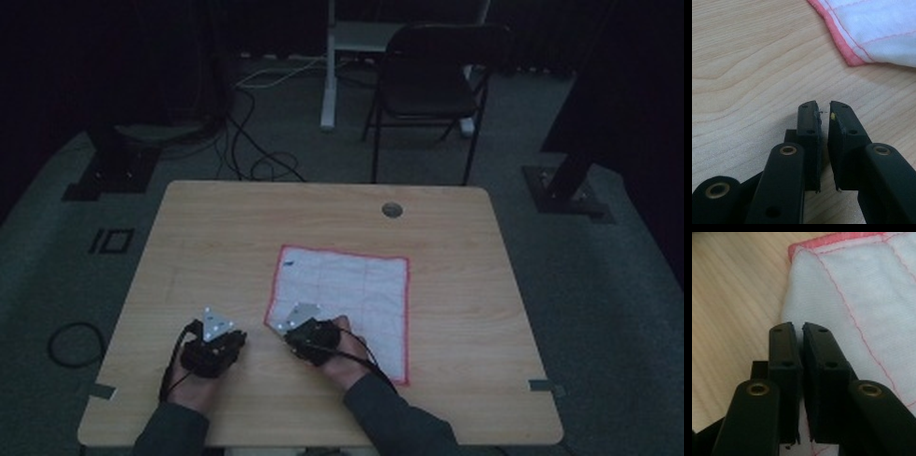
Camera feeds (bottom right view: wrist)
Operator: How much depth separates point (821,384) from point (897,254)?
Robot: 82 mm
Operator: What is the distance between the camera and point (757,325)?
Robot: 124 mm
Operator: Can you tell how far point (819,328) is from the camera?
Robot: 100 mm
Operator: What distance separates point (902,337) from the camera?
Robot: 138 mm
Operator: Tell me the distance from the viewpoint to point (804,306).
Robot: 116 mm
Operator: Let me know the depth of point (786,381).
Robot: 77 mm
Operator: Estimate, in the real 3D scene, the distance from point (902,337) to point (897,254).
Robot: 51 mm
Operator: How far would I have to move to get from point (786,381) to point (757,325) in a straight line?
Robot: 54 mm
